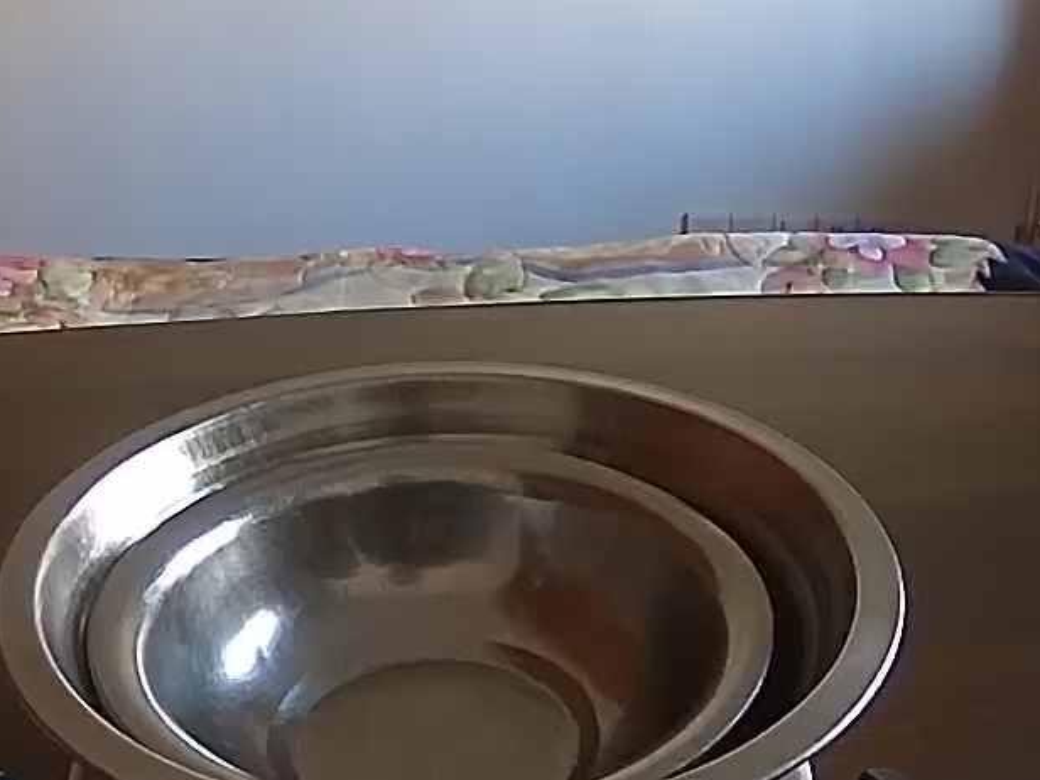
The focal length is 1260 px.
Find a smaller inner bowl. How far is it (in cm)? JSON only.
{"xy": [414, 628], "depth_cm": 29.9}
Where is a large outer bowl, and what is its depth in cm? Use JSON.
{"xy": [817, 544], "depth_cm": 25.1}
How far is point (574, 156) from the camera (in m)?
2.220
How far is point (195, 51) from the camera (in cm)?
210.6
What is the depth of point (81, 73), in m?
2.113
